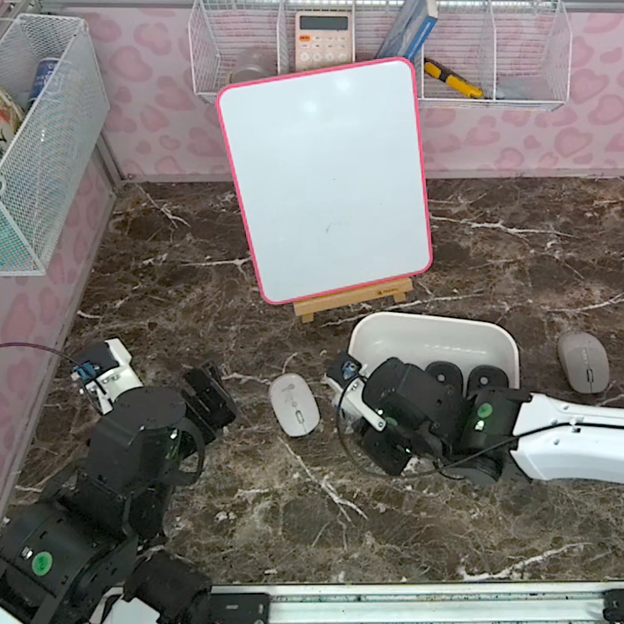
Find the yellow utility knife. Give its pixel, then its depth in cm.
(456, 82), 99.4 cm
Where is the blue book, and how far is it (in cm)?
(413, 25), 89.2 cm
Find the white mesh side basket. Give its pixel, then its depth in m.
(14, 224), 0.747 m
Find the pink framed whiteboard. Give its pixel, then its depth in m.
(323, 209), 0.953 m
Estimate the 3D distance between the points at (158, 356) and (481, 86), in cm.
67.0
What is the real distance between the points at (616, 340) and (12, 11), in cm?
103.8
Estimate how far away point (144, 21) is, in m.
1.026
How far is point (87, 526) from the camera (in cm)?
47.5
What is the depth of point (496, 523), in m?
0.827
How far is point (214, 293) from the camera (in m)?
1.070
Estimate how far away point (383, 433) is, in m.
0.722
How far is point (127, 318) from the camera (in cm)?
103.7
